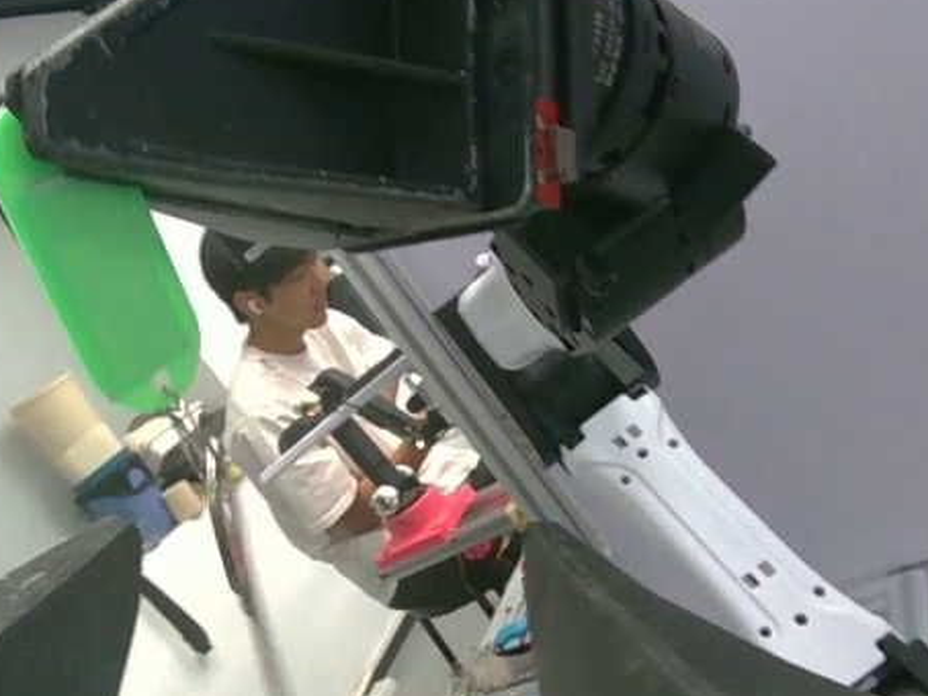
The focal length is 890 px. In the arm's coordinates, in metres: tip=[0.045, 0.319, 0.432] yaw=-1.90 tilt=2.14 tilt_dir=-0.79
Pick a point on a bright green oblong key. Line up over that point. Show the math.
Bright green oblong key: pixel (82, 226)
Spot straight below the gripper: (327, 537)
Offset right in the picture ≈ 0.000 m
Offset up in the picture ≈ -0.014 m (measured in the arm's xy plane; from this camera angle, the point appears above the landing spot)
Picture right, in the arm's axes = (cos(yaw), sin(yaw)) = (cos(-1.90), sin(-1.90)) = (-0.323, -0.946)
Picture up, in the arm's axes = (-sin(yaw), cos(yaw)) = (0.946, -0.323)
Move = offset right * picture right + offset up * picture up = 0.000 * (-0.323, -0.946) + (-0.014) * (0.946, -0.323) = (-0.013, 0.005) m
Target = tip + move = (0.045, 0.319) + (-0.013, 0.005) = (0.032, 0.324) m
Distance to move = sqrt((-0.013)^2 + 0.005^2) = 0.014 m
Lined up before the move (within 0.02 m)? 0.014 < 0.02, so yes
